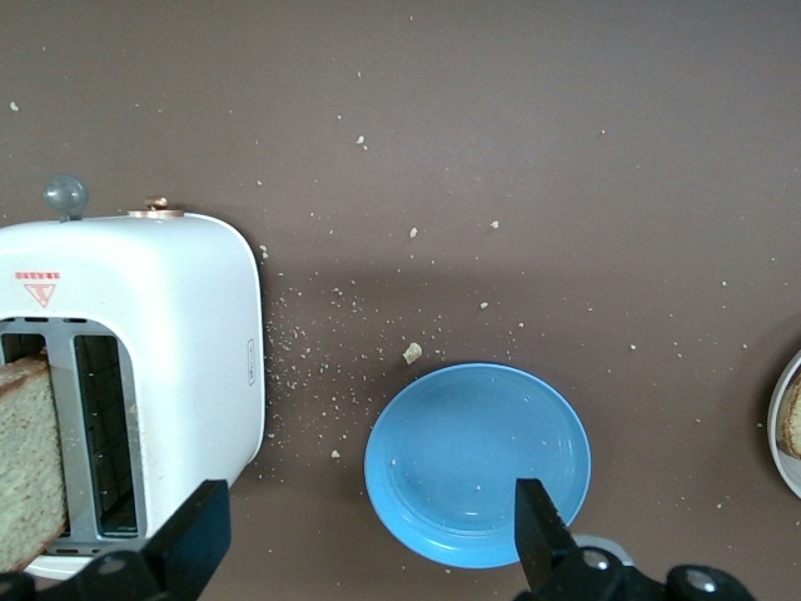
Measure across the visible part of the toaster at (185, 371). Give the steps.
True size ≈ 15.9 cm
Opposite edges: (51, 378), (264, 367)
Size in the image = √((264 - 51)² + (378 - 367)²) = 213 px
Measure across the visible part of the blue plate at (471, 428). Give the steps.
True size ≈ 19.5 cm
Opposite edges: (387, 527), (564, 400)
Size in the image = √((564 - 387)² + (527 - 400)²) = 218 px
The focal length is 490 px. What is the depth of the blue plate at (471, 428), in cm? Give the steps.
Depth = focal length · true size / size in the image = 490 · 19.5 / 218 = 43.8 cm
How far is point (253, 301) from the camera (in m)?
0.394
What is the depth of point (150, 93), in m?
0.391
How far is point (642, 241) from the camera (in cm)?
40.4
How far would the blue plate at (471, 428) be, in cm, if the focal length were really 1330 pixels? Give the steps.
Depth = focal length · true size / size in the image = 1330 · 19.5 / 218 = 119.0 cm
